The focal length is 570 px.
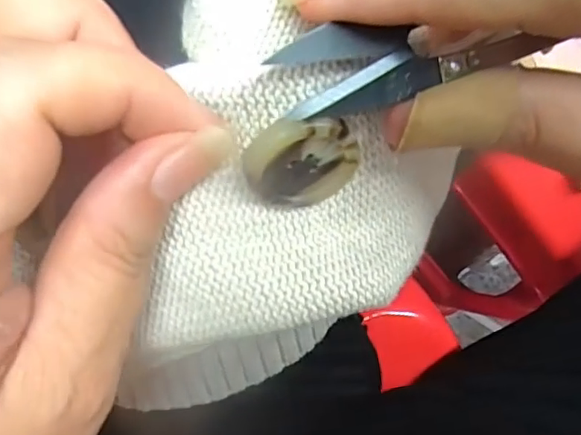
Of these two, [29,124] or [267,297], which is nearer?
[29,124]

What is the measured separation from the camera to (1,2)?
9.8 cm

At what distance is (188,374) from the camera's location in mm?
199

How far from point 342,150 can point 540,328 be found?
317 mm

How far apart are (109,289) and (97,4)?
5.5 cm

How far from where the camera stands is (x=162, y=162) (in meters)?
0.111

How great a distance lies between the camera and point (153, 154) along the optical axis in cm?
11.0

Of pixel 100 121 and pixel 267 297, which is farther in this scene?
pixel 267 297

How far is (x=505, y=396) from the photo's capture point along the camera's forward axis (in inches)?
15.05

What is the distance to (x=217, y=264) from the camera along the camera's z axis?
130 mm

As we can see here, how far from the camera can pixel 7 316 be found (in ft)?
0.319

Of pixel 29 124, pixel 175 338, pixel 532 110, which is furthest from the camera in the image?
pixel 175 338

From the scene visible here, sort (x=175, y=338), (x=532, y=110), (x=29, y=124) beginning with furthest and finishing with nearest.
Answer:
(x=175, y=338)
(x=532, y=110)
(x=29, y=124)

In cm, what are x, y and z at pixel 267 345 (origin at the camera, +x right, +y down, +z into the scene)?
(-0.8, 4.6, 20.4)

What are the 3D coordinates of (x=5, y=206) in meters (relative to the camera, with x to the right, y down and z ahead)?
(-0.045, -0.002, 0.088)

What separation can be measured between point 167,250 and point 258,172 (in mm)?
28

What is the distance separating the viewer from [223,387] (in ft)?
0.693

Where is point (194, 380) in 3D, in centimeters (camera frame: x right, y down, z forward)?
(-3.5, 5.8, 20.3)

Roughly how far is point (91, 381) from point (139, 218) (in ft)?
0.107

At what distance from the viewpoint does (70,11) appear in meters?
0.106

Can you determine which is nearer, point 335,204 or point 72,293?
point 72,293

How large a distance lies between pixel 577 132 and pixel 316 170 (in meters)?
0.055
